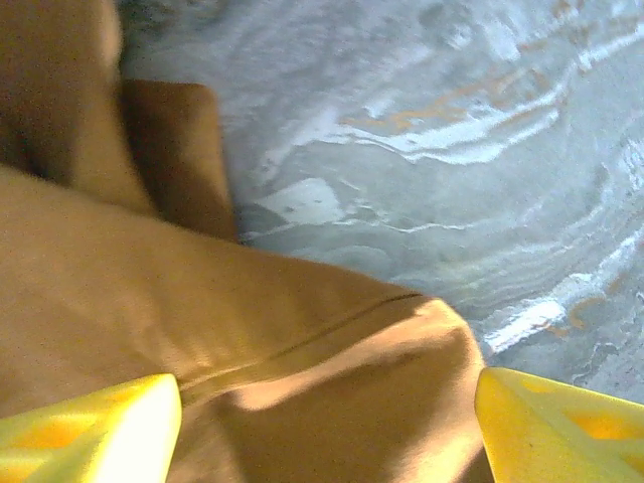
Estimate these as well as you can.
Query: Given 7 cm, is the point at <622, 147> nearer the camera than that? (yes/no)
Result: No
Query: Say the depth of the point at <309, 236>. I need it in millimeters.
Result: Around 168 mm
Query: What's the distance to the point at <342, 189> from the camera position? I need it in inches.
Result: Around 6.4 in
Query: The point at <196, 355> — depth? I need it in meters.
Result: Around 0.123 m
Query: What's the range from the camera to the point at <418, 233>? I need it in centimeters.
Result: Around 15.9 cm
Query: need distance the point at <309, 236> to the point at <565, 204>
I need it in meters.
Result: Around 0.100 m
